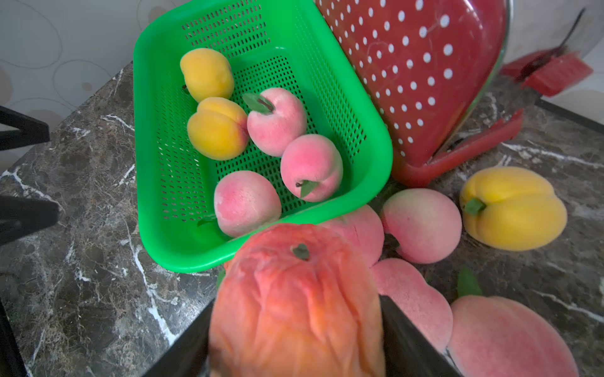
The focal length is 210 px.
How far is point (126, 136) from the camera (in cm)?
39.1
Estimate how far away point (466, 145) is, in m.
0.242
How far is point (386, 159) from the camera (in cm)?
20.1
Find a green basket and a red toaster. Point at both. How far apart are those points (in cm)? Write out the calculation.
Green basket: pixel (196, 258), depth ≈ 19.4 cm
Red toaster: pixel (418, 81), depth ≈ 18.0 cm
Offset across the image ≈ 24.4 cm
Depth offset = 19.4 - 18.0 = 1.4 cm
Distance = sqrt(offset across the image^2 + depth offset^2) = sqrt(24.4^2 + 1.4^2) = 24.4 cm
